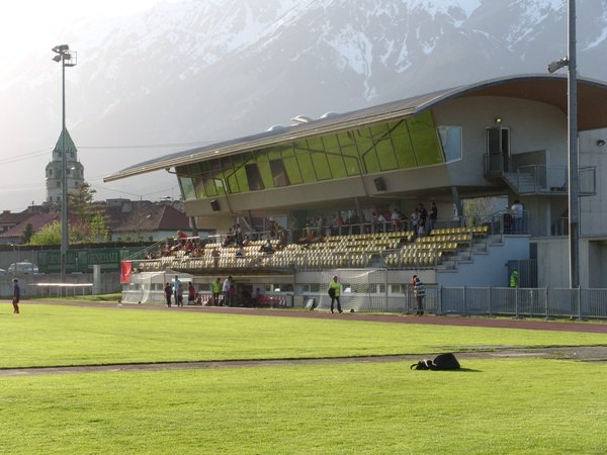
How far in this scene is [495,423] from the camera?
473 inches

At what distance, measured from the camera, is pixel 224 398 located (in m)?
14.5

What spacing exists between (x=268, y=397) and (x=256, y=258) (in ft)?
145

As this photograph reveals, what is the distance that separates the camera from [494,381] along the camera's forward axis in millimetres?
16516

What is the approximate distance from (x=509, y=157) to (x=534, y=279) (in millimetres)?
7797

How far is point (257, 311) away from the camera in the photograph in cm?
5259

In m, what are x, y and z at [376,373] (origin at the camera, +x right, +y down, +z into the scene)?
(1.17, 2.34, 18.16)

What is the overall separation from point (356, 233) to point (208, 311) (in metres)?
8.63

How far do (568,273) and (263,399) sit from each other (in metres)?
30.2

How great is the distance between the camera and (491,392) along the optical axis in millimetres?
14945

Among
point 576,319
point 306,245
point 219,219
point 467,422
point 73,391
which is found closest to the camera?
point 467,422

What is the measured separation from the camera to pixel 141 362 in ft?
69.6

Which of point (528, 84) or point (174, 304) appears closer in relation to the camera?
point (528, 84)

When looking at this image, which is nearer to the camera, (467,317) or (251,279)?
(467,317)

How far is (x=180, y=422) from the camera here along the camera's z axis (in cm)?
1233

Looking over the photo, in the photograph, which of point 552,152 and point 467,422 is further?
point 552,152

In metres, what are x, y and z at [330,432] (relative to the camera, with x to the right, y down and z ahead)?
(0.27, 2.07, 11.45)

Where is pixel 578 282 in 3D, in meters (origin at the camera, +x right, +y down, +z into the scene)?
(9.23, 1.85, 38.16)

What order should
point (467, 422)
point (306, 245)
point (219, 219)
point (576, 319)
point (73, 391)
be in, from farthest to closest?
point (219, 219)
point (306, 245)
point (576, 319)
point (73, 391)
point (467, 422)

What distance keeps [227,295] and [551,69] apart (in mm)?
28386

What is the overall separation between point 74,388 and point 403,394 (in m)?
4.64

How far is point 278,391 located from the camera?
50.0 ft

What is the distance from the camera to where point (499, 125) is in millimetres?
51531
